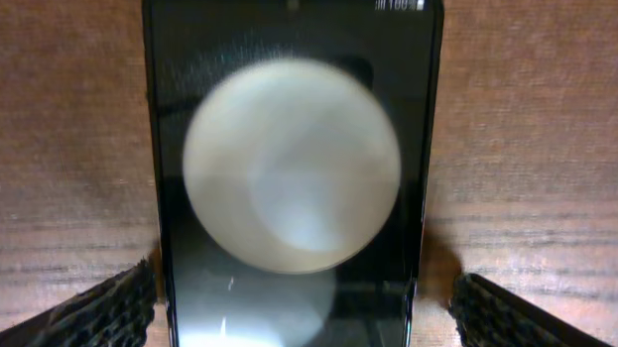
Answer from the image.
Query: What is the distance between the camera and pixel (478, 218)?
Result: Maybe 9.4 cm.
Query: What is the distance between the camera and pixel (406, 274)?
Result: Maybe 9.7 cm.
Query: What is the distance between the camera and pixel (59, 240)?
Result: Maybe 9.6 cm.
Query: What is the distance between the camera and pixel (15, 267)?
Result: Maybe 9.8 cm.
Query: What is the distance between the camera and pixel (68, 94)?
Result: Maybe 8.7 cm.
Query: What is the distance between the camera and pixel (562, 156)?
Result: Maybe 9.1 cm.
